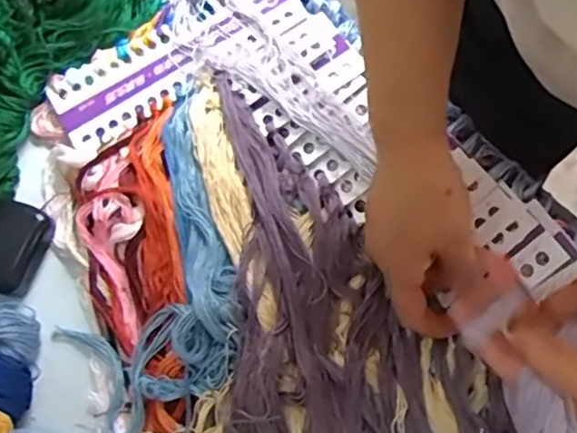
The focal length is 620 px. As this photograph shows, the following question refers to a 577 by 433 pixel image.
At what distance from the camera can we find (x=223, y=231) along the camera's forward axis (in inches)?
19.63

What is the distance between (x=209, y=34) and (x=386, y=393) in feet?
1.185

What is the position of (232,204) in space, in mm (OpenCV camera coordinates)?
(-45, -10, 506)

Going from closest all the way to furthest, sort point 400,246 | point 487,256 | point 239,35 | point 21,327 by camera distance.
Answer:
1. point 400,246
2. point 487,256
3. point 21,327
4. point 239,35

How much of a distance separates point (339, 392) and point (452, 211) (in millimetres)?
155

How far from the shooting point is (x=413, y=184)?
0.400 m

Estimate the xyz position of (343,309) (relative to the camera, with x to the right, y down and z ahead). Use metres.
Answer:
(0.042, 0.072, 0.476)

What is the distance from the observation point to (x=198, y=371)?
0.475 meters

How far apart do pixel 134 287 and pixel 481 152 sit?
30.5 centimetres

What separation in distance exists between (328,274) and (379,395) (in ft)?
0.317

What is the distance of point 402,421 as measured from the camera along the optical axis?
0.440m

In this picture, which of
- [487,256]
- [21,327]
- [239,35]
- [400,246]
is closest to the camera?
[400,246]

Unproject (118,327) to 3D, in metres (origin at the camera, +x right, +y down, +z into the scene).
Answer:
(-0.140, 0.091, 0.514)

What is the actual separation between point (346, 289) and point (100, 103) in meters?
0.290

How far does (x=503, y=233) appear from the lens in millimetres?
459

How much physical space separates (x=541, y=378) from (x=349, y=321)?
159 mm

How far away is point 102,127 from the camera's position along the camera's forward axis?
567 millimetres

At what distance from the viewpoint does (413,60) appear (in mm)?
370

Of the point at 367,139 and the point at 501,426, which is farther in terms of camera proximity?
the point at 367,139

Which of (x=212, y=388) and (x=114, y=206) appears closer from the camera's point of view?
(x=212, y=388)

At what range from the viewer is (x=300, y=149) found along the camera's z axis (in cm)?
52.6

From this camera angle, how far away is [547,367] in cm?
34.2

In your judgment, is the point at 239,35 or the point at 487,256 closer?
the point at 487,256
